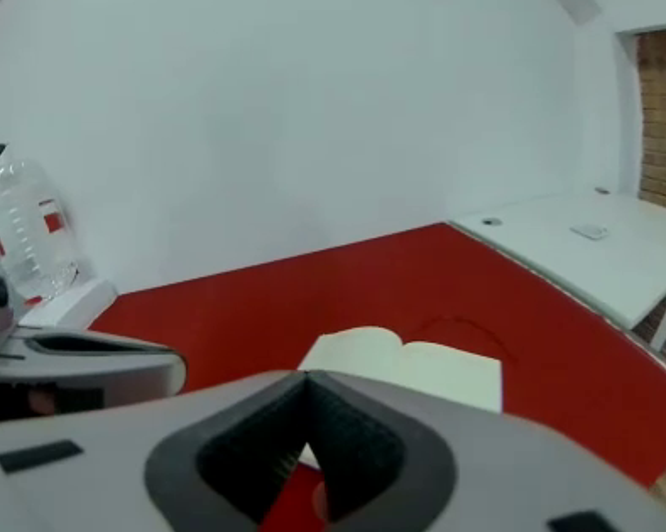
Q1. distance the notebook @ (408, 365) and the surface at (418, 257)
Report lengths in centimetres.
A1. 35.7 cm

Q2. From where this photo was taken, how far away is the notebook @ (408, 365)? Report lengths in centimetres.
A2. 36.5 cm

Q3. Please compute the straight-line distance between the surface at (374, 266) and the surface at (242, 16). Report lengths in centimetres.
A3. 78.9 cm

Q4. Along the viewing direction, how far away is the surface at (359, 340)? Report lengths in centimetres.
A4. 43.1 cm

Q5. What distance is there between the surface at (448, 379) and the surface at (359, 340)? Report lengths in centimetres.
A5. 15.6 cm

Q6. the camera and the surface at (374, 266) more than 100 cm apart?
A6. No

